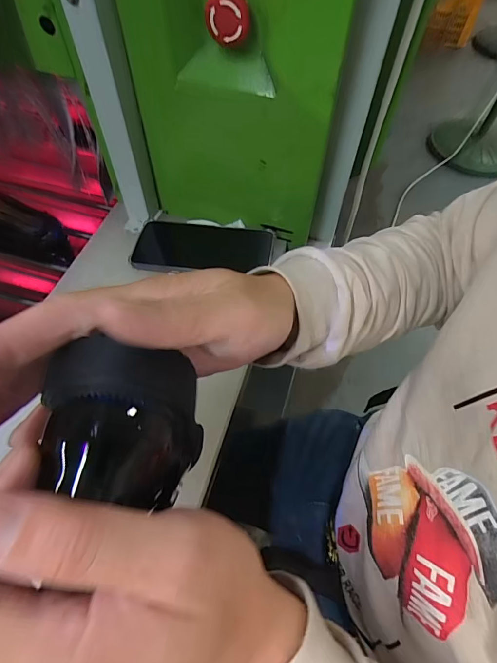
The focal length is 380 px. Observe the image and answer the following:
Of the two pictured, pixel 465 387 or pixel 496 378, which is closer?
pixel 496 378

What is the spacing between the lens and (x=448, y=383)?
11.08 inches

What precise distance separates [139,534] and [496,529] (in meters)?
0.228

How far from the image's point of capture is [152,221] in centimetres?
47.6

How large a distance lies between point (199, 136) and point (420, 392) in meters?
0.333

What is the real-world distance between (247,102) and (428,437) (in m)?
0.324

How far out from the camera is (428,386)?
0.298m

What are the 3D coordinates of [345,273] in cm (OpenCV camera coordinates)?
(6.7, -4.0, 26.4)

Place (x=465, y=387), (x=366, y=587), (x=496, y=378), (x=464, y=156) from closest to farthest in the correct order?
(x=496, y=378)
(x=465, y=387)
(x=366, y=587)
(x=464, y=156)

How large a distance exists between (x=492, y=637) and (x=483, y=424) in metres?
0.126

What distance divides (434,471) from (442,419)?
0.129ft

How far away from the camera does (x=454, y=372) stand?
0.905 feet

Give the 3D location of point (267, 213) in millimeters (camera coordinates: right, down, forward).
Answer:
(23, -143, 462)

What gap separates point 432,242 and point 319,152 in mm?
145

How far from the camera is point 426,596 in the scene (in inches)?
10.66

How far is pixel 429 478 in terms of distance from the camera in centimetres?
28.7

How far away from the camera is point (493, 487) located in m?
0.242

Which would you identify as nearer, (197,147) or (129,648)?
(129,648)

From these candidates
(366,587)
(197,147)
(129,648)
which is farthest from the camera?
(197,147)

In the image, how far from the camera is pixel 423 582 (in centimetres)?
27.4

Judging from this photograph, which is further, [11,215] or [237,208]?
[11,215]

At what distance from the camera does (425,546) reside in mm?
279

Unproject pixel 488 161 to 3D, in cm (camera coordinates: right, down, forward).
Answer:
(111.1, -78.7, 176.7)
